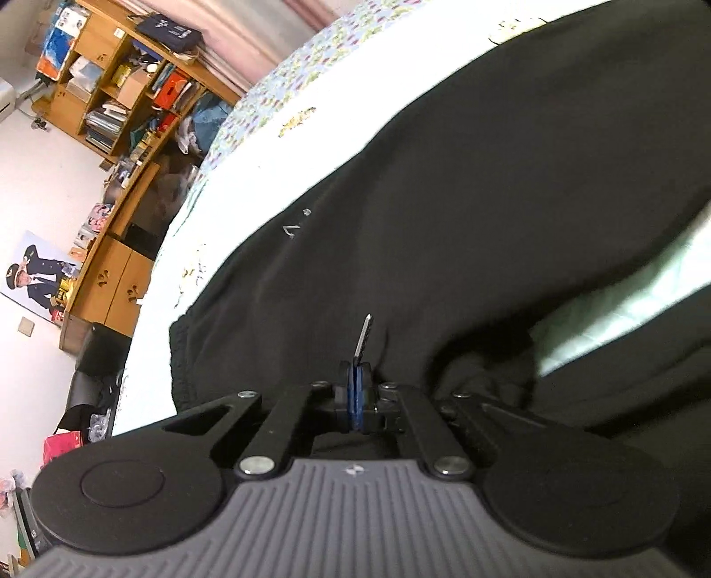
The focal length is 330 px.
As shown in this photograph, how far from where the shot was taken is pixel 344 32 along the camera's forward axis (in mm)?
717

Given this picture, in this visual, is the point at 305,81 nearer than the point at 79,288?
Yes

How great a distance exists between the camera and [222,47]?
1.55 metres

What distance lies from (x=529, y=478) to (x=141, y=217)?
2004mm

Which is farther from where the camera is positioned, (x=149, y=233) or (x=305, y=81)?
(x=149, y=233)

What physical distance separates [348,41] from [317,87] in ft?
0.74

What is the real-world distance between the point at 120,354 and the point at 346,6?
222.7cm

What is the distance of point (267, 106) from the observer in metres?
0.77

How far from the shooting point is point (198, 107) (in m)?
1.68

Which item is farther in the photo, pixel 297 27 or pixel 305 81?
pixel 297 27

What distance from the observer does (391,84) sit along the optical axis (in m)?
0.34

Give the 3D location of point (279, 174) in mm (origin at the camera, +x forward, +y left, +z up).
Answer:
(419, 101, 152)

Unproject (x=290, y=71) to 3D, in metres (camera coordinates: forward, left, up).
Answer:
(0.861, 0.201, 0.676)

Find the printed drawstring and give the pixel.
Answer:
[363, 340]

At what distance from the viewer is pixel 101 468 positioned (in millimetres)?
43

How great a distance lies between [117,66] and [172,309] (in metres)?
2.09

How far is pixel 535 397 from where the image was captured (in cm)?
10.6

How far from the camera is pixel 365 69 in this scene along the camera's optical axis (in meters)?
0.43
